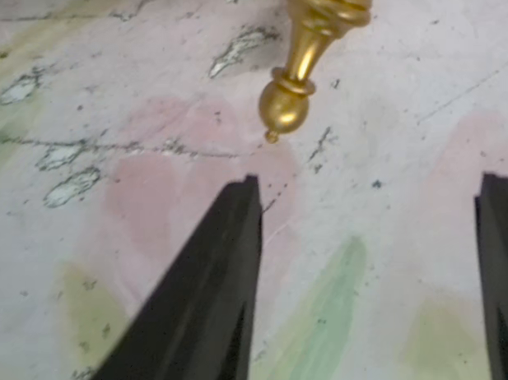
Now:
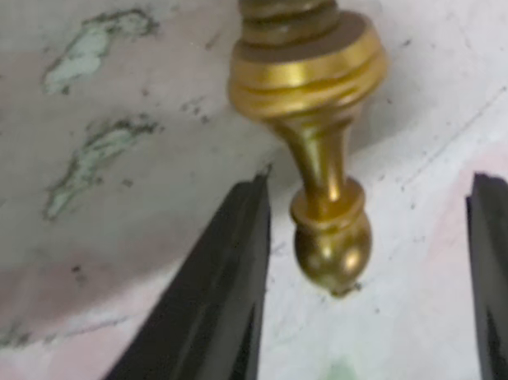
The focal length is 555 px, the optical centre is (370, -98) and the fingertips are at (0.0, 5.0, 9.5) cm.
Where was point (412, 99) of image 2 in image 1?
[433, 62]
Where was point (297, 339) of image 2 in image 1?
[333, 208]
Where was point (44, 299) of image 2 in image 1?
[196, 127]
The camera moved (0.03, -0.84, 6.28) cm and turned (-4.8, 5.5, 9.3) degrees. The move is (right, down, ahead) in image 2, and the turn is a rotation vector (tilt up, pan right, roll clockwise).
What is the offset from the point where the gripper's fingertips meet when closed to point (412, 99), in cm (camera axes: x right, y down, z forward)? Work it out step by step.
Same point in image 1: (433, 62)
Lens distortion: small
Corrected for the turn = (433, 62) rotated by (4.8, -5.5, -9.3) degrees = (400, 4)
Disparity in y = 4 - 99 = -95 px
Pixels from centre = 4 - (-98) = 102 px
Depth = (focal length · move down - pixels from centre · move ahead) / disparity = (555 · (-0.84) - 102 · 6.28) / (-95) = (-466.2 - 640.56) / (-95) = -1106.76 / (-95) = 11.7 cm
Right of the camera ≈ 0.9 cm
Down from the camera ≈ 3.9 cm
From the fingertips = (right, down, depth) - fingertips = (0.9, 3.9, 11.7) - (0.0, 5.0, 9.5) = (0.9, -1.1, 2.2) cm
Between the fingers? no
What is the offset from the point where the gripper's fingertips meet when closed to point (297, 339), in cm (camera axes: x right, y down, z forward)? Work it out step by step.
Same point in image 1: (333, 208)
Lens distortion: small
Corrected for the turn = (333, 208) rotated by (4.8, -5.5, -9.3) degrees = (327, 158)
Disparity in y = 158 - 339 = -181 px
Pixels from centre = 158 - (-98) = 256 px
Depth = (focal length · move down - pixels from centre · move ahead) / disparity = (555 · (-0.84) - 256 · 6.28) / (-181) = (-466.2 - 1607.68) / (-181) = -2073.88 / (-181) = 11.5 cm
Right of the camera ≈ -1.5 cm
Down from the camera ≈ 8.5 cm
From the fingertips = (right, down, depth) - fingertips = (-1.5, 8.5, 11.5) - (0.0, 5.0, 9.5) = (-1.5, 3.5, 2.0) cm
Between the fingers? no
